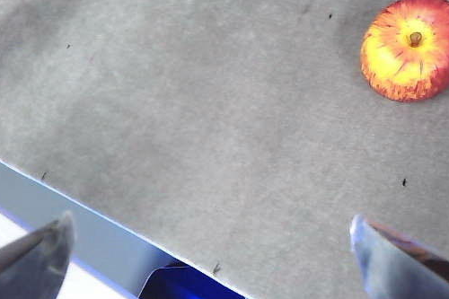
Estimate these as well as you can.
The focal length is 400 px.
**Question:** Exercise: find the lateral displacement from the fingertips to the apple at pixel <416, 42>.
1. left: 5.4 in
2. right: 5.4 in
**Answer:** 2.

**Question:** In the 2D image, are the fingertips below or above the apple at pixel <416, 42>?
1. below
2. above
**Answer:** 1.

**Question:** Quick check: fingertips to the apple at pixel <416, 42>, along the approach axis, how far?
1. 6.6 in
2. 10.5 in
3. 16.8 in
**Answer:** 1.

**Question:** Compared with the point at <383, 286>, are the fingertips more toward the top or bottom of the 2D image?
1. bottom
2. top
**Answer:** 2.

